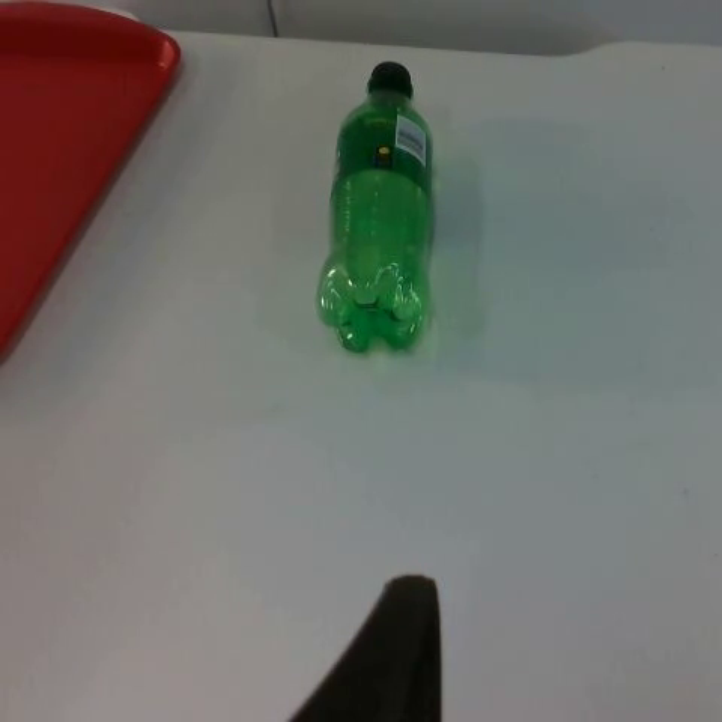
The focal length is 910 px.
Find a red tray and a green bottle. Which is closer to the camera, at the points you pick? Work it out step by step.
Red tray: pixel (84, 74), depth ≈ 71.3 cm
Green bottle: pixel (372, 289), depth ≈ 48.9 cm
Depths: 48.9 < 71.3
Closer to the camera: green bottle
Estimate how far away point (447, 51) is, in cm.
72.8
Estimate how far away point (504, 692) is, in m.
0.392
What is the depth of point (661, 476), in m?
0.461
